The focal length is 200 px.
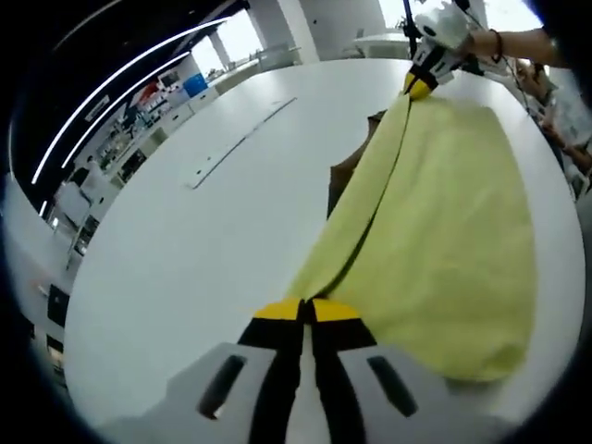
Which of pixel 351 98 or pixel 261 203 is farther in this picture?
pixel 351 98

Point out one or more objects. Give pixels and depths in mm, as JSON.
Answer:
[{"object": "yellow garment", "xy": [444, 250], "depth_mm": 113}, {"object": "dark brown sheet", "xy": [347, 171], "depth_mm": 185}]

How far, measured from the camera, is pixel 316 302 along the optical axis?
107mm

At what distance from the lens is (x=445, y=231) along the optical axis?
0.396 feet

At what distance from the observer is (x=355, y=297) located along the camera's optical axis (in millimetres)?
113

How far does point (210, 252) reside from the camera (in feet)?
0.599

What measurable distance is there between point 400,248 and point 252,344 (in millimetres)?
111

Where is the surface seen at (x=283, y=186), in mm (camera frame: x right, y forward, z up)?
(-22, 205, 33)

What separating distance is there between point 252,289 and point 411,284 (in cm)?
11.8

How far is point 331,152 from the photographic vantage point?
0.711 ft

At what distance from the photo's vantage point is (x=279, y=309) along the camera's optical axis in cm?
9.7

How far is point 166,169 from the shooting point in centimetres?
39.1

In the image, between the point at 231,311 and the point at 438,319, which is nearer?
the point at 438,319

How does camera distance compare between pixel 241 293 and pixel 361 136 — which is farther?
pixel 361 136

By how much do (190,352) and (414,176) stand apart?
262 mm

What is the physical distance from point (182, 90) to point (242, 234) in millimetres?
2729

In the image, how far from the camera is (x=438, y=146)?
0.568 feet

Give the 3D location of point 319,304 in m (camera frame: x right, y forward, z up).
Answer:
(0.009, 0.104, -0.050)
